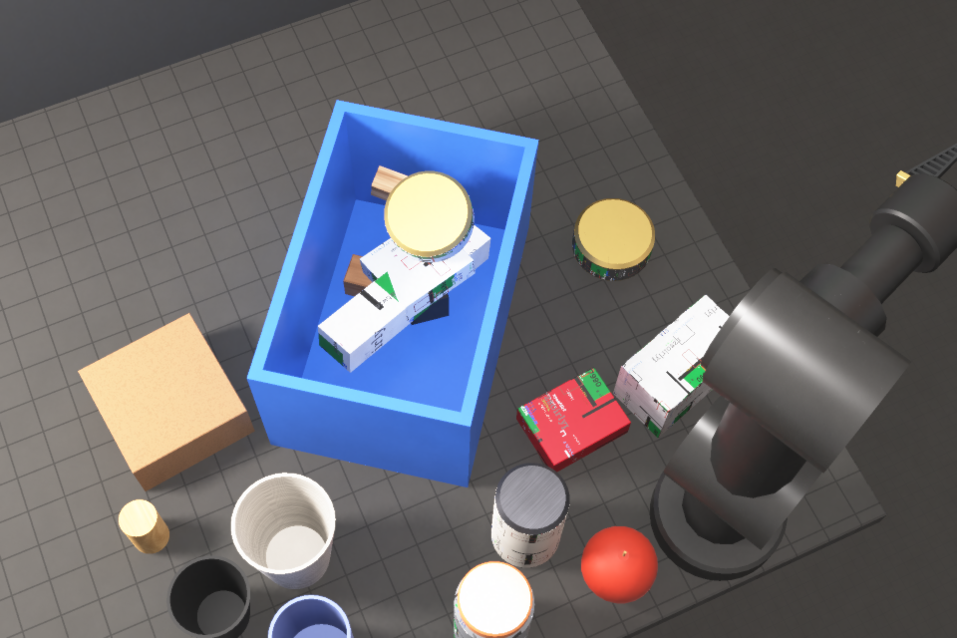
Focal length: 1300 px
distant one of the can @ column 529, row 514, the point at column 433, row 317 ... point at column 433, row 317
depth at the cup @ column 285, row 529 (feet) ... 4.1
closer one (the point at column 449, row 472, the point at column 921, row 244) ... point at column 921, row 244
